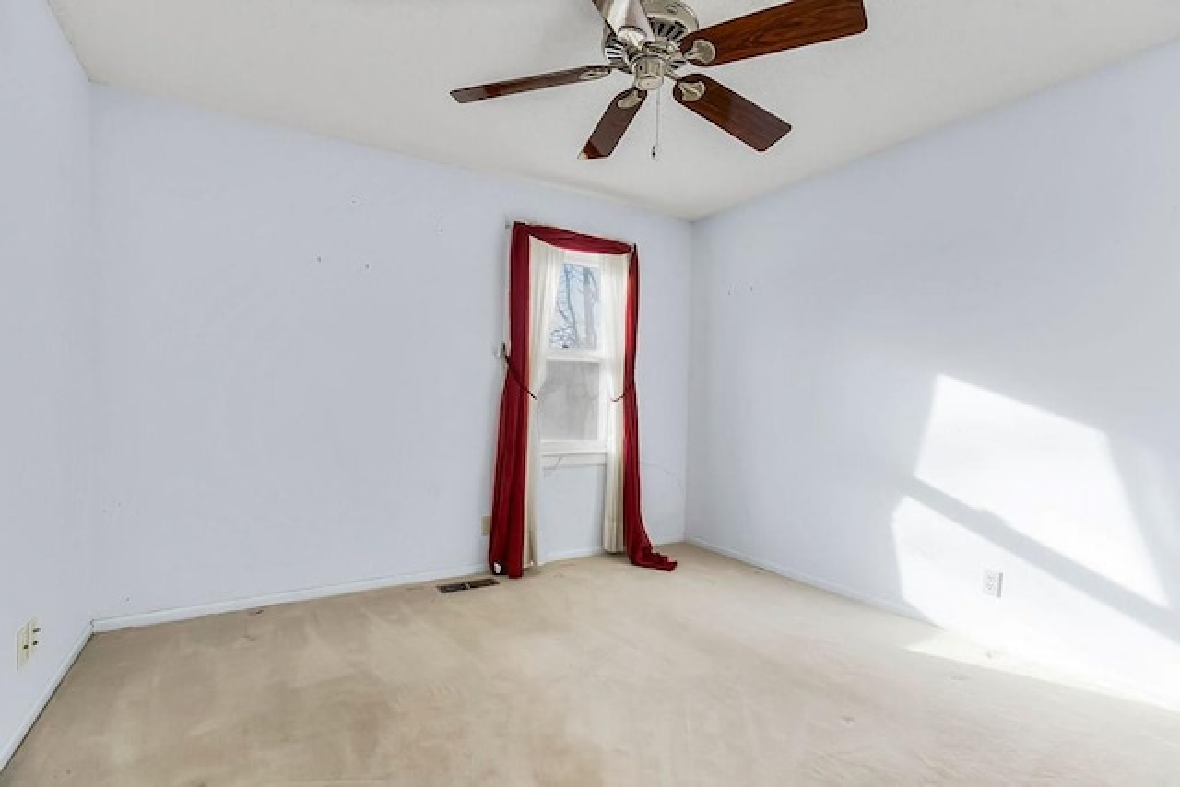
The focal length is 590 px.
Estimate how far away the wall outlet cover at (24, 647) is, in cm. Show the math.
Endpoints: (24, 624), (23, 666)
Real size ≈ 12.4 cm
Size in pixels = √((24 - 23)² + (666 - 624)²) = 42 px
Distance from the camera = focal length · real size / size in pixels = 590 · 12.4 / 42 = 174.2 cm
